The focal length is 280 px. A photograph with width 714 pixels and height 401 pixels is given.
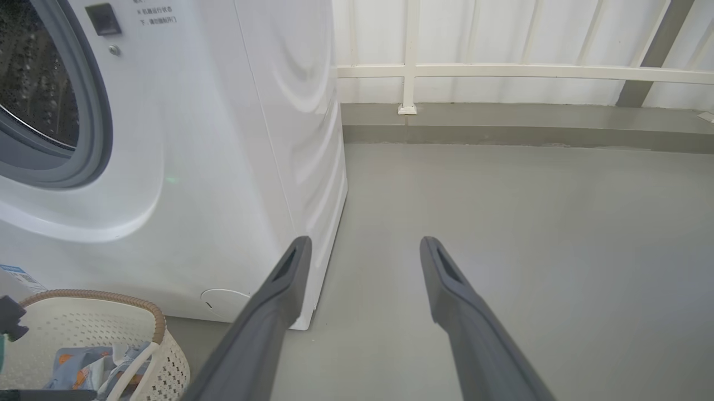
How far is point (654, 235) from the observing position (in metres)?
0.567

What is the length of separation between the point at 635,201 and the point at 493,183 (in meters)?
0.337

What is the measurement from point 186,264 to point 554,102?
50.60 inches

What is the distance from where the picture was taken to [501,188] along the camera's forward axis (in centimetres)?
73.3

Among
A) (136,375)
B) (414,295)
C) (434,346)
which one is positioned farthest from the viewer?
(414,295)

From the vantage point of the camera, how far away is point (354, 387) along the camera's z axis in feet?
1.270

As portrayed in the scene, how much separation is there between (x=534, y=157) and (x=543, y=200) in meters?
0.222

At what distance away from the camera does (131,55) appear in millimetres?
210

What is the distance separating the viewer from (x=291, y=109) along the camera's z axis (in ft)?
1.078

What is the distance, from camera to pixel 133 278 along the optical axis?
1.293 ft

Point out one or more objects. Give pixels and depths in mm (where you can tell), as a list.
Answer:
- low kerb (502, 119): 938 mm
- steel drum (33, 83)
- grey floor (530, 251): 561 mm

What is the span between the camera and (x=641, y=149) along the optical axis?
846 millimetres

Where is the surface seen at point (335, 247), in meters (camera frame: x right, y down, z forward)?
(-0.048, 0.106, 0.602)

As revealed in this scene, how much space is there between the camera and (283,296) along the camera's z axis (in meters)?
0.073

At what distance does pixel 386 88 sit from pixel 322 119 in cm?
65.5

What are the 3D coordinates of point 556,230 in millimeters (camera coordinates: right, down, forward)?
(443, 70, 600)

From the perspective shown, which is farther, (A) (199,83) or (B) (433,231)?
(B) (433,231)
